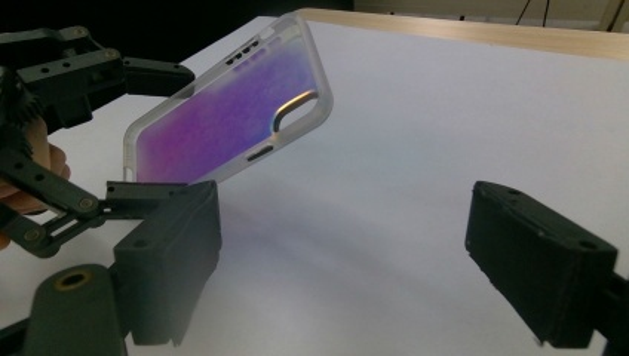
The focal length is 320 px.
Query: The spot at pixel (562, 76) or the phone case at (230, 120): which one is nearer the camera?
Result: The phone case at (230, 120) is nearer the lens.
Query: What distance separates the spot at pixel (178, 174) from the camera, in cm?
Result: Its depth is about 18.6 cm.
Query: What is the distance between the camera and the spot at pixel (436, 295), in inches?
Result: Estimated at 7.0 in.
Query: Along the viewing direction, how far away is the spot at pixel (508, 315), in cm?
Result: Around 16.4 cm.
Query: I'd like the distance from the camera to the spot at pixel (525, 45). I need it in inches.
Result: 14.6 in from the camera.
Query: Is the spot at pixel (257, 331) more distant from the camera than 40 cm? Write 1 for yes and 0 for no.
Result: 0
